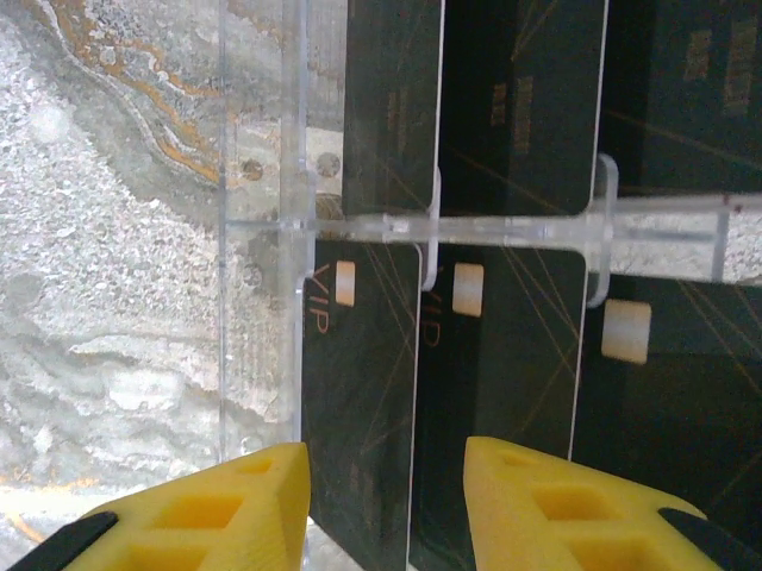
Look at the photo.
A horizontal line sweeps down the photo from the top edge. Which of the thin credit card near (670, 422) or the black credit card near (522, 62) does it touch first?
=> the black credit card
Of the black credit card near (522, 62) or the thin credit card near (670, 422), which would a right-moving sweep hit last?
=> the thin credit card
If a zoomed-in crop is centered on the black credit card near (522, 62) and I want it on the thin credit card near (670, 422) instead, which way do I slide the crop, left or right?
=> right
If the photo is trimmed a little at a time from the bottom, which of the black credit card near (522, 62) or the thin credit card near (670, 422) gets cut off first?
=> the thin credit card
